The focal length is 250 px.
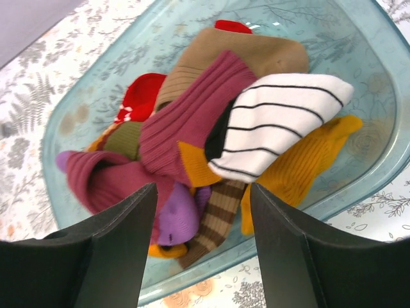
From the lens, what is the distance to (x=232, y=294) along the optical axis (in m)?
0.283

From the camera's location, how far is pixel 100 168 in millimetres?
235

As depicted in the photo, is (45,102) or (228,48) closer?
(228,48)

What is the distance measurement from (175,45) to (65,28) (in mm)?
236

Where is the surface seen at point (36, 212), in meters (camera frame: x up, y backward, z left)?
(-0.097, -0.435, 0.295)

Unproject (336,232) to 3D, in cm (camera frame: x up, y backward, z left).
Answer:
(-2.3, -7.7, -4.0)

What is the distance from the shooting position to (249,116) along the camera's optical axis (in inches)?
6.89

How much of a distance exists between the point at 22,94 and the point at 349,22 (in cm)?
53.6

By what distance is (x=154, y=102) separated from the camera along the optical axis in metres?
0.308

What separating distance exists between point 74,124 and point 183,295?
0.305 metres

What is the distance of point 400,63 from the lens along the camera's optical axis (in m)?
0.227

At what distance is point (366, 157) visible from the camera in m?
0.235

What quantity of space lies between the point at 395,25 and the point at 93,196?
1.036 feet

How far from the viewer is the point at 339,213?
243 millimetres

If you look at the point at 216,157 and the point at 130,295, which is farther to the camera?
the point at 216,157

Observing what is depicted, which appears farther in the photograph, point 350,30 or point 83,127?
point 83,127

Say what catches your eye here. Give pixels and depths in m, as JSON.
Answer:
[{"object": "white black-striped sock", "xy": [282, 122], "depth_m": 0.154}]

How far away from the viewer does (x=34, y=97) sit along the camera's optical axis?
45.4 centimetres
